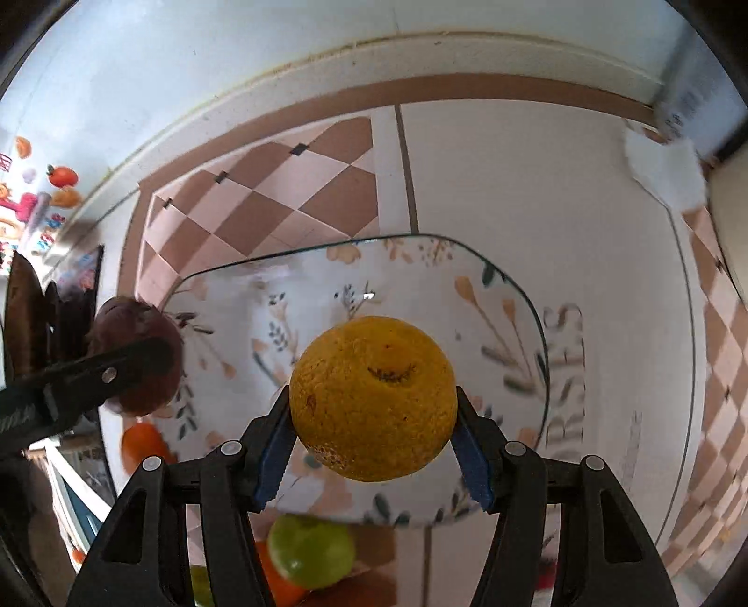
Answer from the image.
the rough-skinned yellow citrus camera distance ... 8 centimetres.
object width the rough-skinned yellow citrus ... 5 centimetres.
